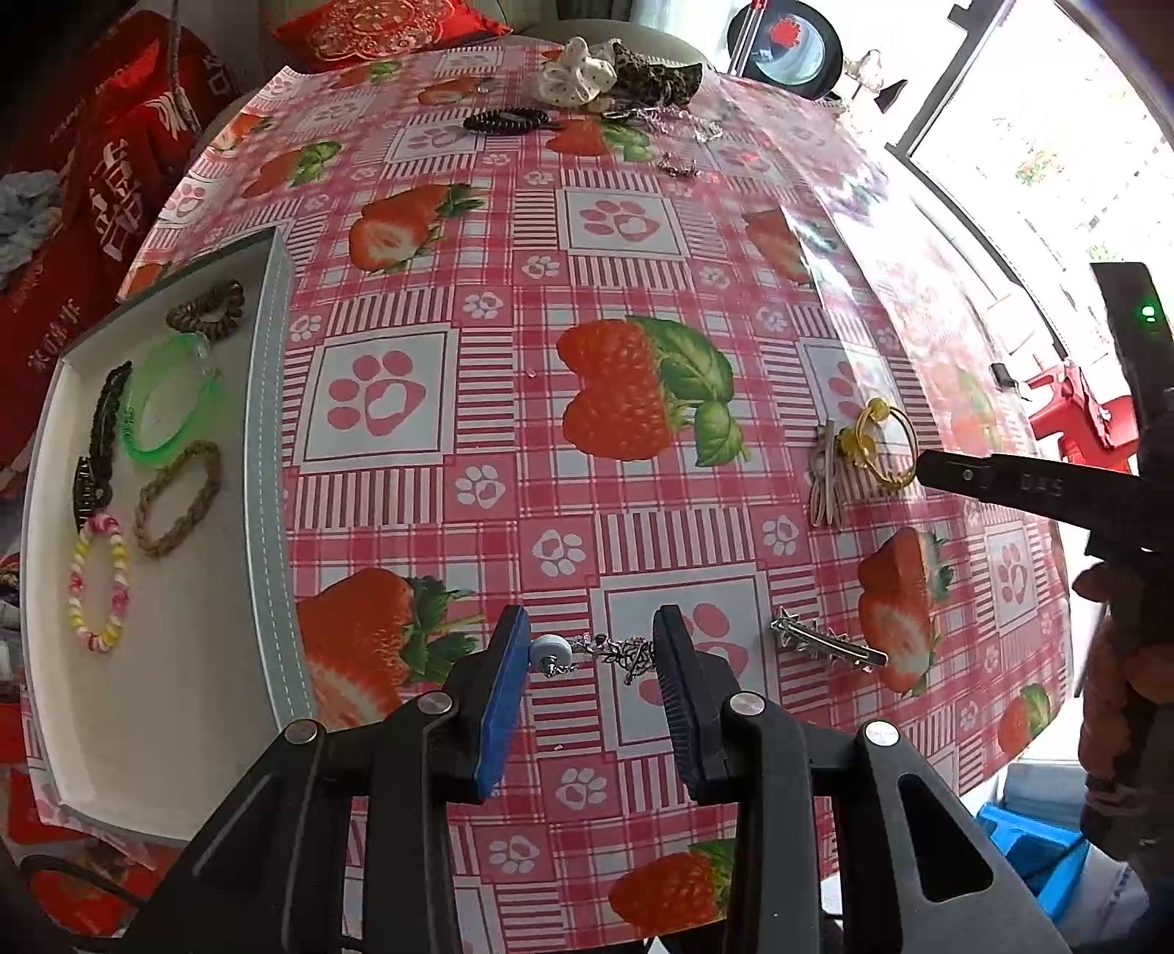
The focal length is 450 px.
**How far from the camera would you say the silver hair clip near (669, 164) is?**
Along the camera's viewing axis, the silver hair clip near (669, 164) is 27.2 centimetres out.

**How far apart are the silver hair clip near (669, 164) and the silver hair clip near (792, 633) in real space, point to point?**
The actual distance between the silver hair clip near (669, 164) and the silver hair clip near (792, 633) is close to 33.0 centimetres.

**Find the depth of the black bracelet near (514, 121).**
The black bracelet near (514, 121) lies at roughly 25.8 centimetres from the camera.

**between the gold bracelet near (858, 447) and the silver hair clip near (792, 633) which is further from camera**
In terms of distance to the camera, between the gold bracelet near (858, 447) and the silver hair clip near (792, 633) the larger belongs to the gold bracelet.

